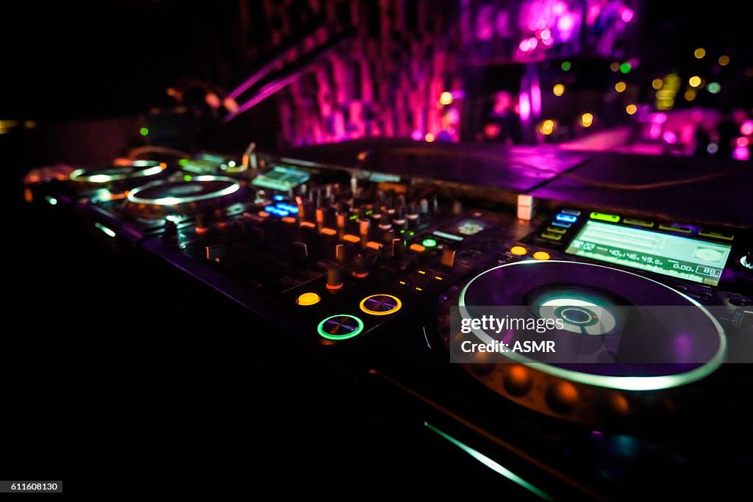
Next: overall length of the turntable platter @ <587, 325>. I need it in centimetres. No need to be exact.

18cm

Give me the depth of the green illuminated button @ <340, 327>. I need it in centimetres. No need to be exact.

36cm

Along its longest axis, how long is the green illuminated button @ <340, 327>, in centimetres? No need to be exact.

4cm

What is the direct line distance between the turntable platter @ <587, 325> and the lcd display screen @ <652, 251>, in centimetres? No need to be exact.

16cm

